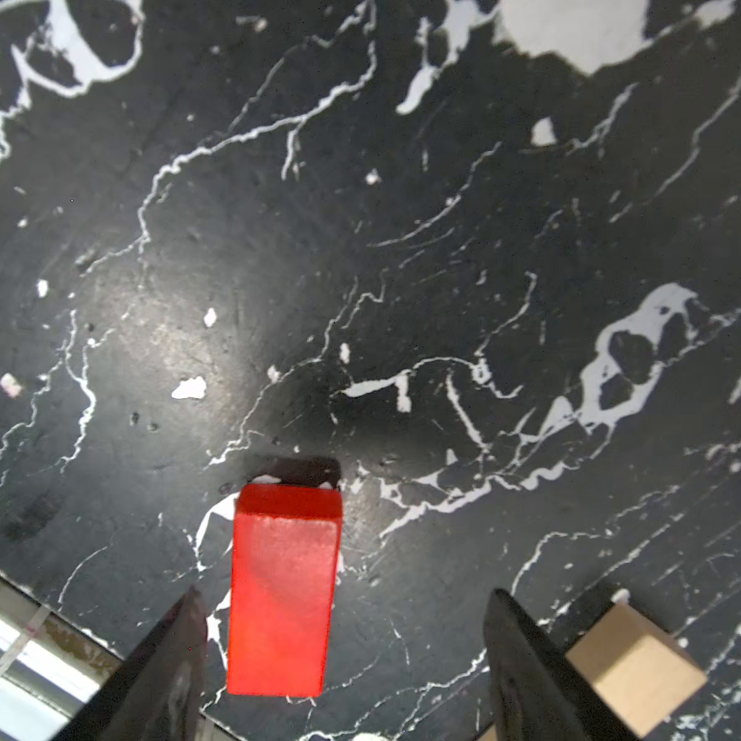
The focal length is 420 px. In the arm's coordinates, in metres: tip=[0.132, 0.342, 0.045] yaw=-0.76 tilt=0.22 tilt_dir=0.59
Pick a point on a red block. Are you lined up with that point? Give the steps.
Red block: at (286, 518)
Going straight down, the gripper lands at: (348, 550)
Error right in the picture ≈ -0.017 m
Error up in the picture ≈ 0.010 m
Picture right, in the arm's axes = (cos(yaw), sin(yaw)) = (cos(-0.76), sin(-0.76)) = (0.725, -0.689)
Picture up, in the arm's axes = (-sin(yaw), cos(yaw)) = (0.689, 0.725)
Move = error right × picture right + error up × picture up = -0.017 × (0.725, -0.689) + 0.010 × (0.689, 0.725) = (-0.005, 0.019) m
Goal = tip + move = (0.132, 0.342) + (-0.005, 0.019) = (0.127, 0.361) m
Distance to move = √((-0.005)² + 0.019²) = 0.01965 m
Lined up (within 0.02 m)? 0.01965 < 0.02, so yes
